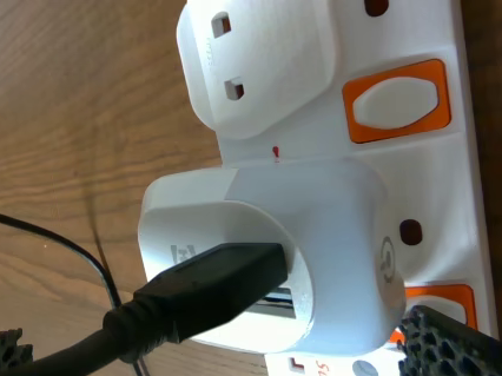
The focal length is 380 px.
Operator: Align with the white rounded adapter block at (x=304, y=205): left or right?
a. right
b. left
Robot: a.
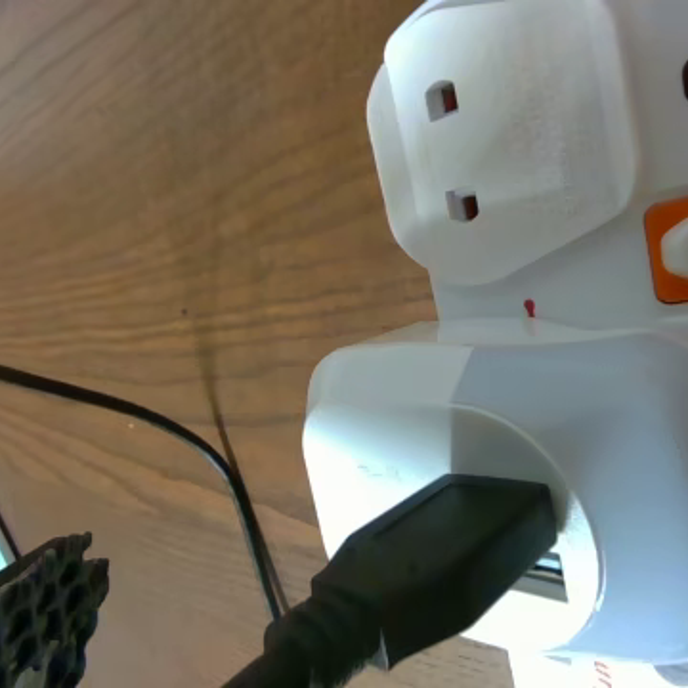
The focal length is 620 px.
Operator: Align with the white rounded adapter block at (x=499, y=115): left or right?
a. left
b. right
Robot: b.
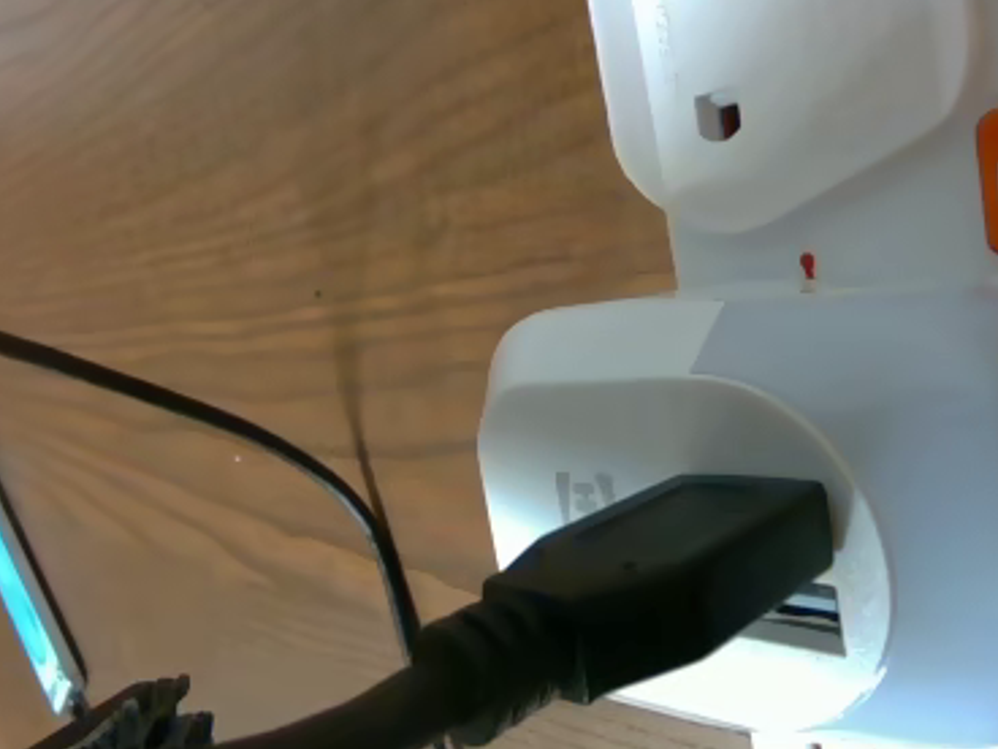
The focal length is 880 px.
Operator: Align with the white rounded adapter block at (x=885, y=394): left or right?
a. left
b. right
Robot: b.
